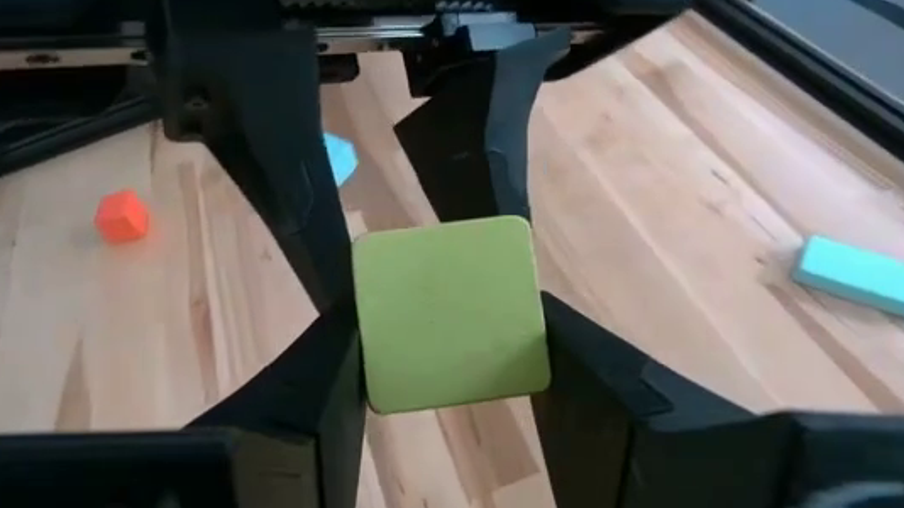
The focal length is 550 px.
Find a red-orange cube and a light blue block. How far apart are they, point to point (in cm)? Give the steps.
Red-orange cube: at (122, 212), depth: about 45.7 cm
Light blue block: at (860, 275), depth: about 32.2 cm
Gap in the image plane: about 50.4 cm
Depth gap = 45.7 - 32.2 = 13.5 cm
Distance = sqrt(gap in the image plane^2 + depth gap^2) = sqrt(50.4^2 + 13.5^2) = 52.2 cm
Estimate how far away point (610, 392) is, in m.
0.067
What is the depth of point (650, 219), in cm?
39.3
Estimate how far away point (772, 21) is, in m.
0.468
